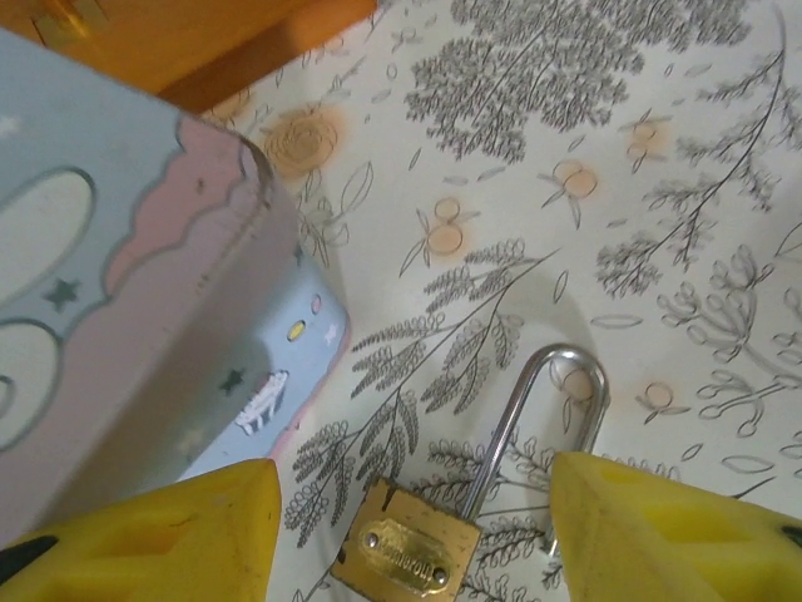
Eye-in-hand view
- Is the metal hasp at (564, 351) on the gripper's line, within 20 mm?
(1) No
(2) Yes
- 1
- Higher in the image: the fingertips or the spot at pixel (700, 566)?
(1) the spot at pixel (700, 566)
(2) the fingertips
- 2
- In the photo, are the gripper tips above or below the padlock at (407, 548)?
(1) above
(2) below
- 1
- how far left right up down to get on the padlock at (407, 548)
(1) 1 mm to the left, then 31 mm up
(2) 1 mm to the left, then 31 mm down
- 2
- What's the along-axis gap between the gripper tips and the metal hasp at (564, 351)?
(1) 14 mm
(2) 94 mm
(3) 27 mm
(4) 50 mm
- 4
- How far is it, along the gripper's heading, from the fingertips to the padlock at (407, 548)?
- 8 mm
